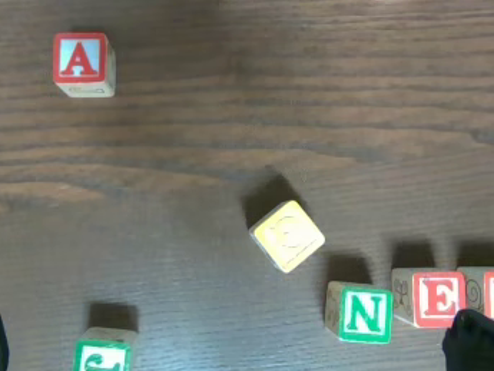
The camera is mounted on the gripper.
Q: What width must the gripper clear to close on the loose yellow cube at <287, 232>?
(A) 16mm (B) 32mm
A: B
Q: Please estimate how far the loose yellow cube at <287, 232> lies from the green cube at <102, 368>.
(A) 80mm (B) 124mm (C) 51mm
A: B
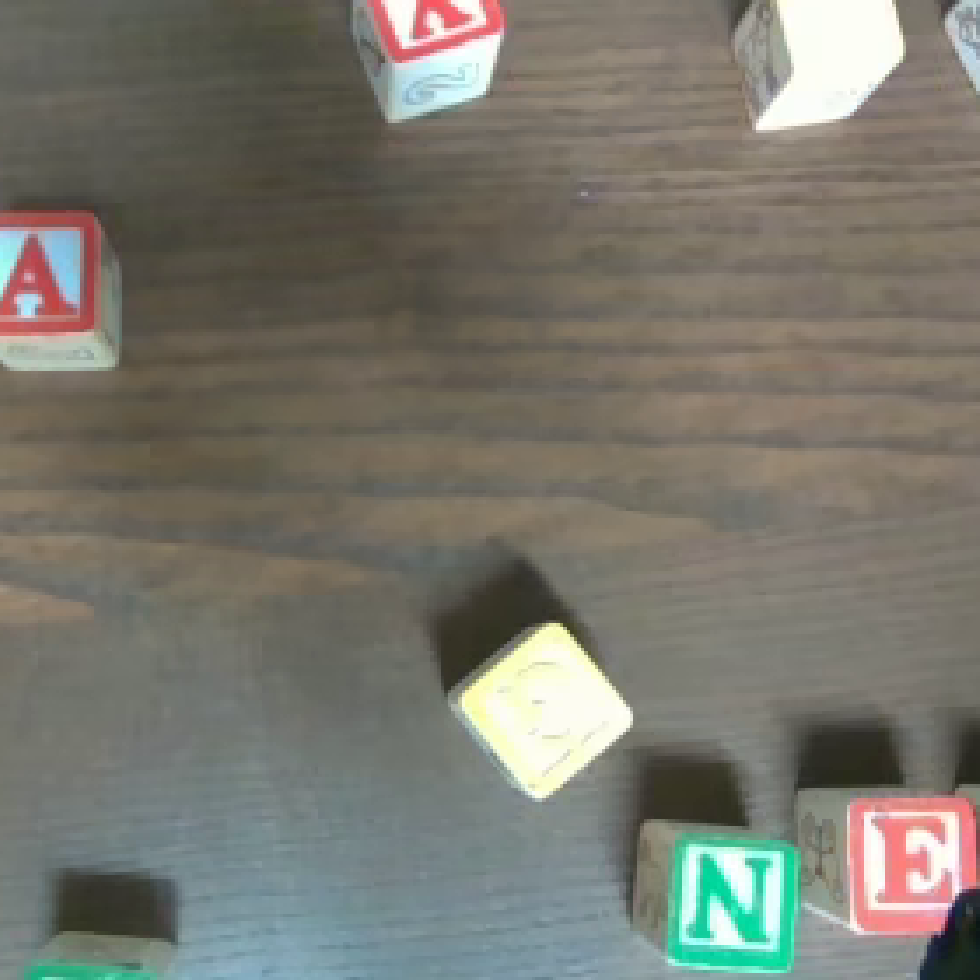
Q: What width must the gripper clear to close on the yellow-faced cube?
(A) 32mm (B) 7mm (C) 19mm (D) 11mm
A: A
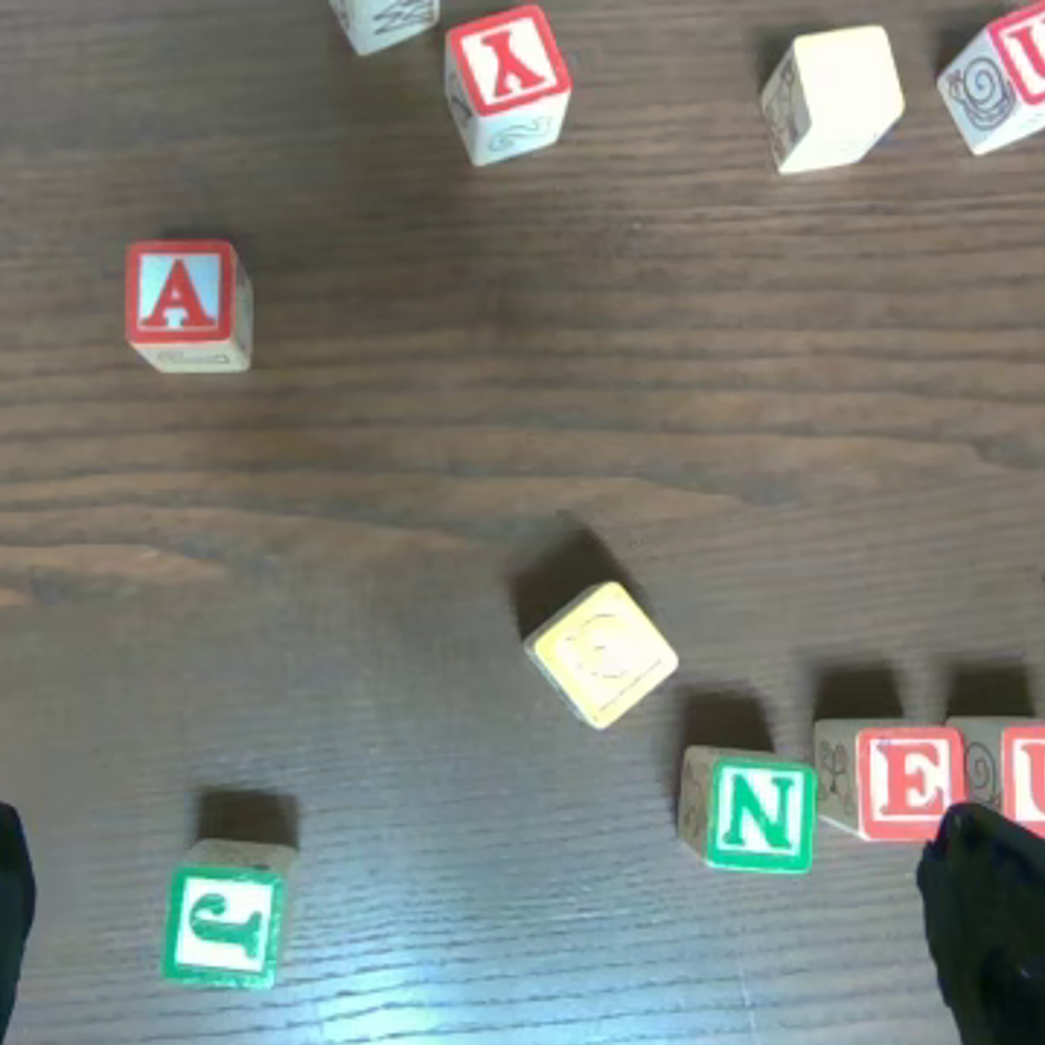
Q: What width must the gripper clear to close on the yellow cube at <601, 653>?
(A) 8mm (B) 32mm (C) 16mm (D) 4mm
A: B
